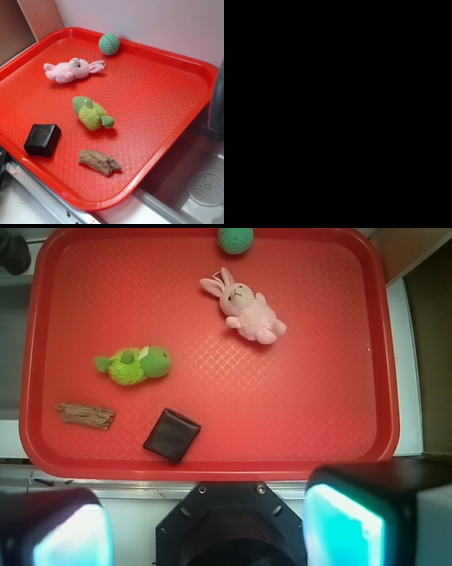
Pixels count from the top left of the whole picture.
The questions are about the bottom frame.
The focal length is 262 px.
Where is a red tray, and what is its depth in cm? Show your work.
Location: (206, 461)
Opposite edges: (25, 348), (392, 348)
Apparent span = 392 - 25 = 367 px
True span ≈ 40.2 cm
Depth = focal length · true span / apparent span = 262 · 40.2 / 367 = 28.7 cm
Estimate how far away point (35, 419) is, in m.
0.273
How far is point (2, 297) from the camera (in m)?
0.295
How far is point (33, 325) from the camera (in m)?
0.275
